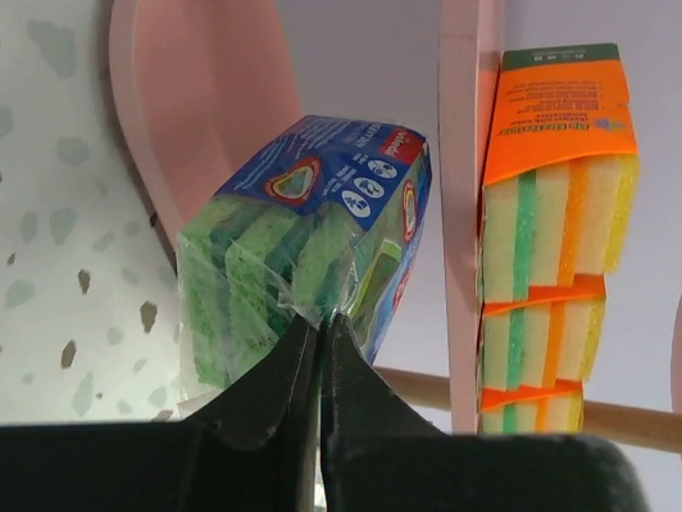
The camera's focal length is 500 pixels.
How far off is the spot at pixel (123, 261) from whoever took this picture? 28.7 cm
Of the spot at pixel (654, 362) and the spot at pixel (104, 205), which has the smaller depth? the spot at pixel (104, 205)
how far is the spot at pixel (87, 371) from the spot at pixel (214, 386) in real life 13.2 cm
